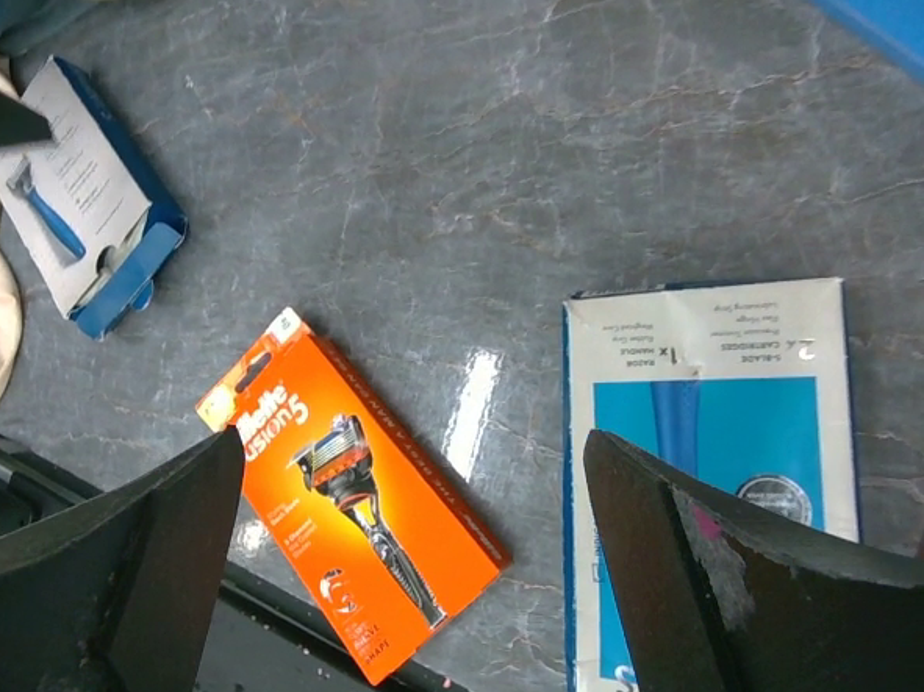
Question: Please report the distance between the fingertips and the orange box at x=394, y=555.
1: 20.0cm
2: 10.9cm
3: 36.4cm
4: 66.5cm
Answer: 1

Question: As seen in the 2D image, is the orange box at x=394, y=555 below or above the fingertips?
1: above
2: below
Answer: 2

